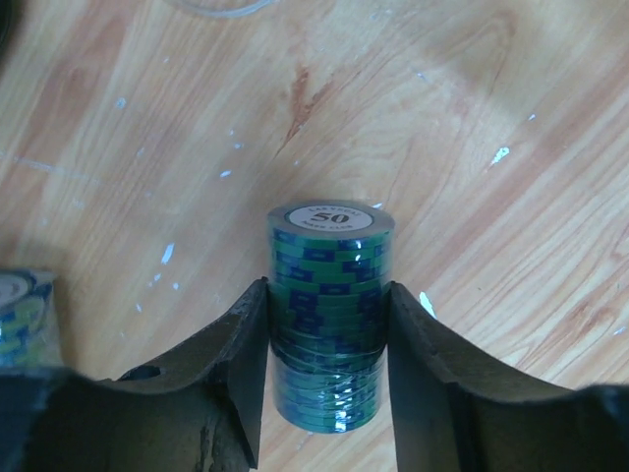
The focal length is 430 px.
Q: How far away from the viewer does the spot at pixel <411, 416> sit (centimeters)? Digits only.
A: 9.0
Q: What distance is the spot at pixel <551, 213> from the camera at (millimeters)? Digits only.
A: 152
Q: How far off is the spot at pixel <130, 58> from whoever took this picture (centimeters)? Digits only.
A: 13.8
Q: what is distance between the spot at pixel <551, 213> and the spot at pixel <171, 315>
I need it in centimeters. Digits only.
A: 15.0
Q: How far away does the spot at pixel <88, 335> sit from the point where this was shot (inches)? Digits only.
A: 6.8
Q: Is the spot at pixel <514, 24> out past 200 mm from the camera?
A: No.
